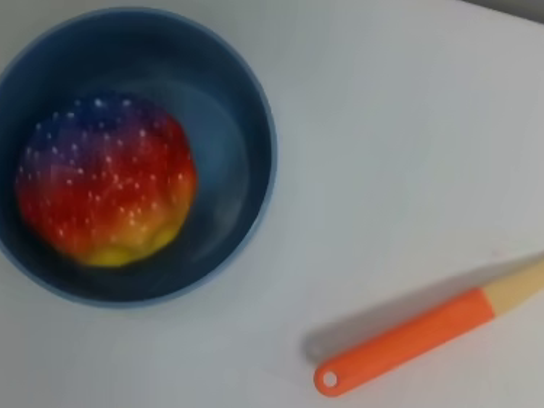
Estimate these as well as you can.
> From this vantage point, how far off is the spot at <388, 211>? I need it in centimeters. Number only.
37.3
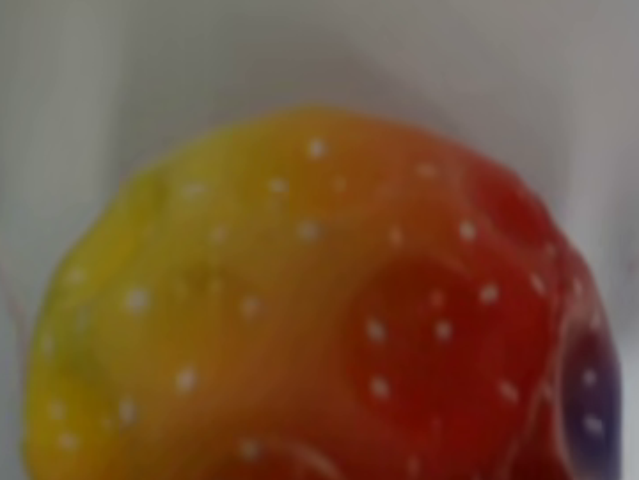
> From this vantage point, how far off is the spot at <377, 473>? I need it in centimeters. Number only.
9.8
